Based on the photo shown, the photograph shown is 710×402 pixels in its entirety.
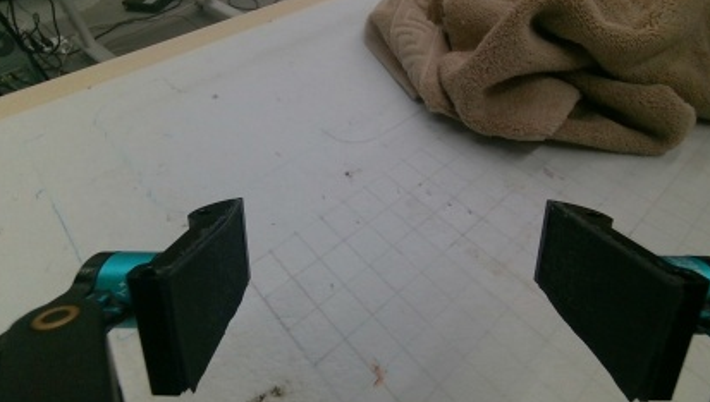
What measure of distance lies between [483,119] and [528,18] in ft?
0.235

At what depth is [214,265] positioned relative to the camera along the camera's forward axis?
0.080 m

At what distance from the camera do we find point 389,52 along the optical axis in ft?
1.212

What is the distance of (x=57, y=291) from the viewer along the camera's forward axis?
0.697 ft

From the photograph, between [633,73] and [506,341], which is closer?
[506,341]

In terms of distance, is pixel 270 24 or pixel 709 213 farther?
pixel 270 24

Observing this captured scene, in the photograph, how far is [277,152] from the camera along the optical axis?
28.7cm

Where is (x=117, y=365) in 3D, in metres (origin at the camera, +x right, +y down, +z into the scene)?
(-0.119, 0.083, 0.186)

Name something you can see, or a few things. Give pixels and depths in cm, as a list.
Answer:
- towel [550,64]: 26.1 cm

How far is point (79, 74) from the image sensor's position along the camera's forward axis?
14.42 inches

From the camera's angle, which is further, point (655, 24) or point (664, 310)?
point (655, 24)

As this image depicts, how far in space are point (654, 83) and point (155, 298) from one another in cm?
33.9

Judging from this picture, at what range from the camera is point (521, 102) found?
0.275 metres

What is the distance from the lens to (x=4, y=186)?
0.872 ft

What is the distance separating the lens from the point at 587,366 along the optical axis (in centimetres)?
18.6

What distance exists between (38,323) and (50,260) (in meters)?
0.213

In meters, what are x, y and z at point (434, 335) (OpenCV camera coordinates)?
(0.042, 0.071, 0.196)

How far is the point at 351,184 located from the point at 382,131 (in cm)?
6.4
